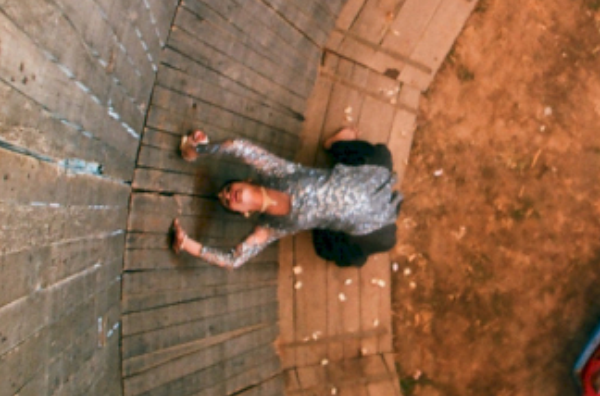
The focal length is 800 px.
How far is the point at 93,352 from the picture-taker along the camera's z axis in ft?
13.6

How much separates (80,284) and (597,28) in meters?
4.66

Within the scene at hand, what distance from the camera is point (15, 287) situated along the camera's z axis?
10.5 ft

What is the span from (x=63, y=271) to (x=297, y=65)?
2.56 meters

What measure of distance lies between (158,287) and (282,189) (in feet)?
2.95

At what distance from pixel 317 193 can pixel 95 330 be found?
1.48m

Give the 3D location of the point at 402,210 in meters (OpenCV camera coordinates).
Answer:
(0.82, 0.09, 6.30)

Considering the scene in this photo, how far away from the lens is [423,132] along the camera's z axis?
6277 mm

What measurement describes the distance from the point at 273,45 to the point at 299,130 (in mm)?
815

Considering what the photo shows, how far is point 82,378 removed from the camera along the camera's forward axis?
4.01 meters

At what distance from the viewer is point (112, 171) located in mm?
4111

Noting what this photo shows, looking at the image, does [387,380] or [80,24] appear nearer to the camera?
[80,24]

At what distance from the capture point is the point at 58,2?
10.2ft

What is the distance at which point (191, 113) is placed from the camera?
4.69 m

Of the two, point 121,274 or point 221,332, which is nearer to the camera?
point 121,274

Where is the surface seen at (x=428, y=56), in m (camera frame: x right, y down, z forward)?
(1.02, -1.13, 6.23)

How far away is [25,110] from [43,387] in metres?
1.20

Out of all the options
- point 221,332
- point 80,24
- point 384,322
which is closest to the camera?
point 80,24

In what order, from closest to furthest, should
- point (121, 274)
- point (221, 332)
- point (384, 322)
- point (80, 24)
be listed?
point (80, 24) < point (121, 274) < point (221, 332) < point (384, 322)

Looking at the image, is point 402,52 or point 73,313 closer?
point 73,313

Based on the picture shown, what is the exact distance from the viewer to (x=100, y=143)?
3.89m

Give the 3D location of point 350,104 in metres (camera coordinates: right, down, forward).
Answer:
(0.40, -0.72, 6.10)

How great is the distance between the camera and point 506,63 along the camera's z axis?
20.7 ft
